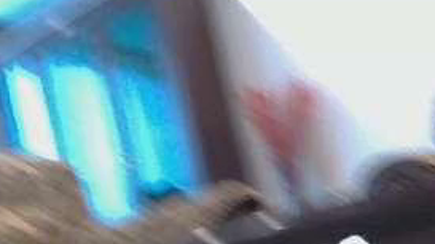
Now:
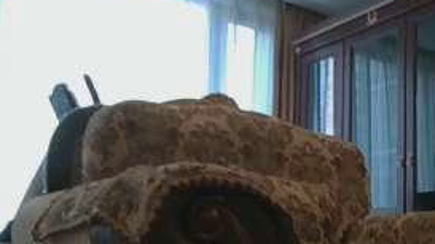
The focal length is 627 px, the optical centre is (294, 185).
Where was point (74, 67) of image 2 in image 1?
out of view
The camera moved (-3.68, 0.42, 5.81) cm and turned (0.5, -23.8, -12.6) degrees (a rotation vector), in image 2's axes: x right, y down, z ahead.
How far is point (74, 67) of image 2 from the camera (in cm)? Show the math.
In image 1: out of view, so can't triangulate
Estimated depth ~ 366.2 cm
